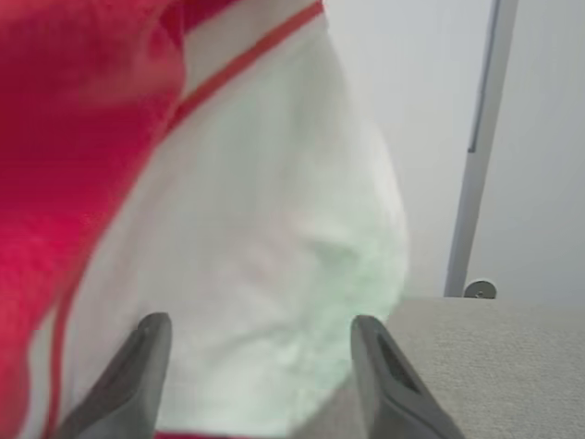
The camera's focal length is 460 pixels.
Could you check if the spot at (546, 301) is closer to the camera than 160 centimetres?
yes
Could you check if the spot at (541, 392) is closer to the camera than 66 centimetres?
yes
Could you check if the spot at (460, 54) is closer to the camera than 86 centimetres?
yes
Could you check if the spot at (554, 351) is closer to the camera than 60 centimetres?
yes
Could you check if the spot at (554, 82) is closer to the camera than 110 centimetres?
yes
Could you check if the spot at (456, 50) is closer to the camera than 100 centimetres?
yes
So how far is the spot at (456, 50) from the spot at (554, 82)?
I'd say 13.2 centimetres.
